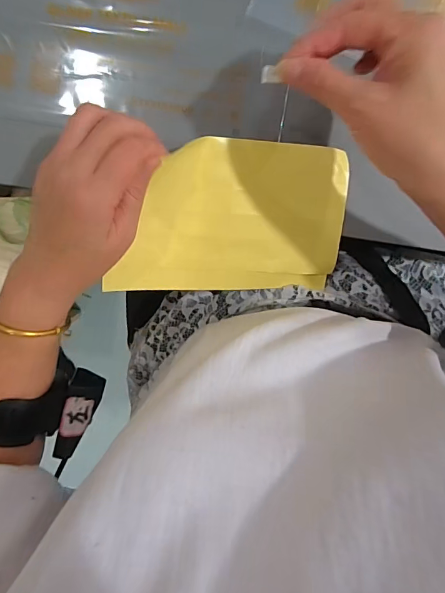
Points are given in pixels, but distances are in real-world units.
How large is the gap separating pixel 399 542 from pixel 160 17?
37.1cm

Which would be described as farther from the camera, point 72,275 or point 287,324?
point 287,324

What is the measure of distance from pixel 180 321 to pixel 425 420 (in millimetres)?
254

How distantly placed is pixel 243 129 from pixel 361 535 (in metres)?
0.283

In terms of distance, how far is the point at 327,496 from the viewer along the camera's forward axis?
0.642 feet

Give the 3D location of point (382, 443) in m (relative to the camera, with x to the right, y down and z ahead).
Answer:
(0.079, 0.072, 0.215)

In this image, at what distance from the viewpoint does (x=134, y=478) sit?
0.668 ft

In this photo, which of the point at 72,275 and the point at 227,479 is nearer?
the point at 227,479

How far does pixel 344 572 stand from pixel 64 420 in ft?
0.811

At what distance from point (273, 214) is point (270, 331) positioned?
3.83 inches

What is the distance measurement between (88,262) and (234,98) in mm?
186

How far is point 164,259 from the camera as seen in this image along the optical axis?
0.327m

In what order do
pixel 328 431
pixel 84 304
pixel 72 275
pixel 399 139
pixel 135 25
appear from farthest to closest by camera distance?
pixel 84 304 > pixel 135 25 > pixel 72 275 > pixel 328 431 > pixel 399 139

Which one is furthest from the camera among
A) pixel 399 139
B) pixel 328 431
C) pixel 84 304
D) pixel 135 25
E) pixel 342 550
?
pixel 84 304

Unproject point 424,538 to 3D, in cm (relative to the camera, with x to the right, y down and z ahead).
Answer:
(7.8, 9.3, 17.4)

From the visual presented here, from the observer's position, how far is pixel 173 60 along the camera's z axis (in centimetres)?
30.6

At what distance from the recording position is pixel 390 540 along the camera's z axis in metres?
0.176

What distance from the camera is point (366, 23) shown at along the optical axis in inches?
8.00

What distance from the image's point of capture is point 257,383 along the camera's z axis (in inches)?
10.55

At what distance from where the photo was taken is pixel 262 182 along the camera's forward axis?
1.034 ft

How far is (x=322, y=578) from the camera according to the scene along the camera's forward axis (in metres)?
0.168

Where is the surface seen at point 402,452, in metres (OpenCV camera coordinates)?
(0.086, 0.073, 0.208)

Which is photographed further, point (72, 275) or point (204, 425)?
point (72, 275)
